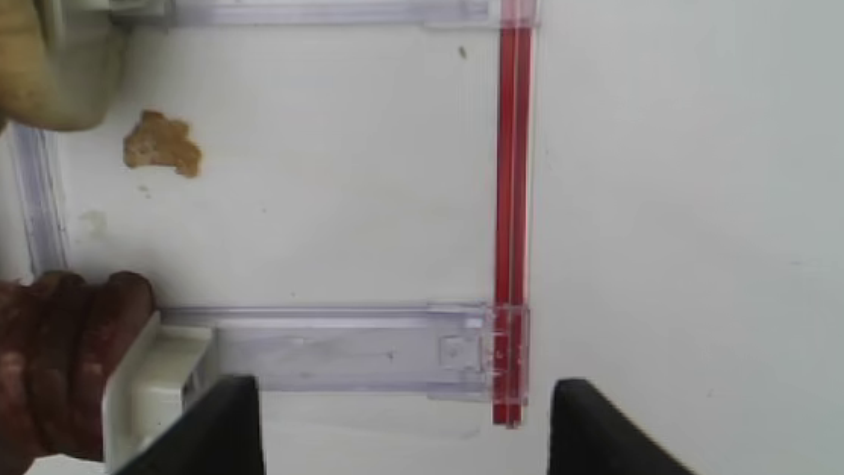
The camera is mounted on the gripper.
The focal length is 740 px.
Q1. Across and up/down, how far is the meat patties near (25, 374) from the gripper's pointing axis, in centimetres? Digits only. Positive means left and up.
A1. (+11.1, -4.4)

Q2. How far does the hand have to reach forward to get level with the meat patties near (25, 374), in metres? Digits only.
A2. 0.089

